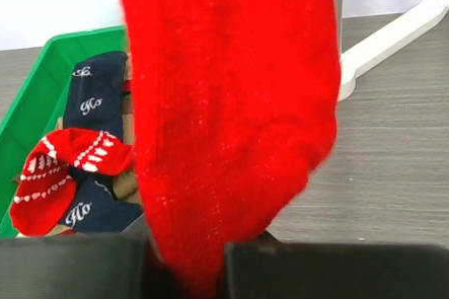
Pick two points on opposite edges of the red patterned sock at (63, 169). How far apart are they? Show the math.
Real size: about 12.5 cm
Edges: (10, 213), (109, 133)
Size in the image = sqrt((109 - 10)^2 + (213 - 133)^2) = 127 px
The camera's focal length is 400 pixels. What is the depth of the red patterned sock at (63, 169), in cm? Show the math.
Distance = focal length * real size / size in the image = 400 * 12.5 / 127 = 39.4 cm
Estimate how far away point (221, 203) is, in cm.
8.1
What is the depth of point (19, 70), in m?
0.682
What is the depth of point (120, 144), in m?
0.428
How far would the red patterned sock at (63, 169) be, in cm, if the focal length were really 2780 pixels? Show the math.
Distance = focal length * real size / size in the image = 2780 * 12.5 / 127 = 273.6 cm
